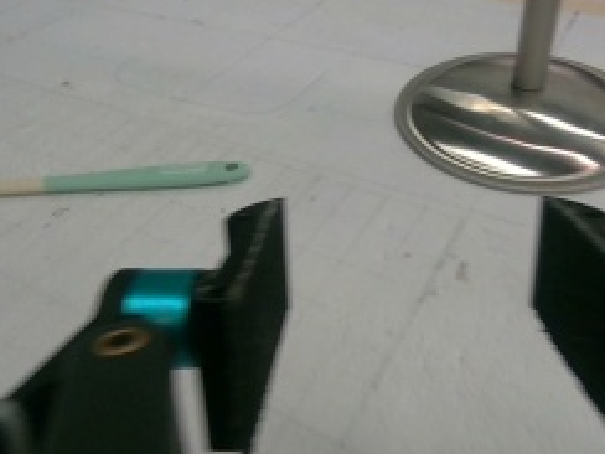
<question>How far is point [529, 241] beyond point [333, 435] as seen from the camera? Roughly is fine.</question>
<answer>5 cm</answer>
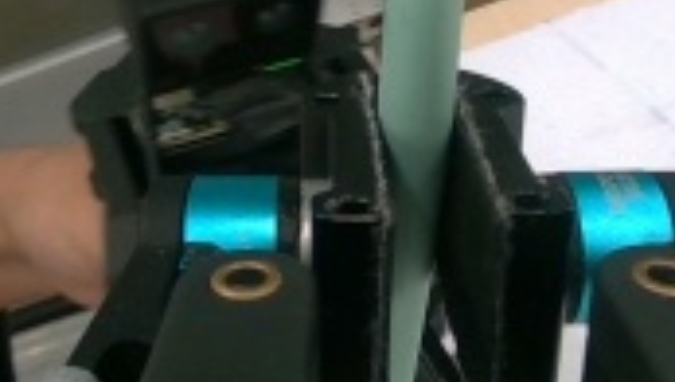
<question>How far is point [216, 5] beyond point [243, 270] as seen from the camera? Roughly is fine.</question>
<answer>11 cm</answer>
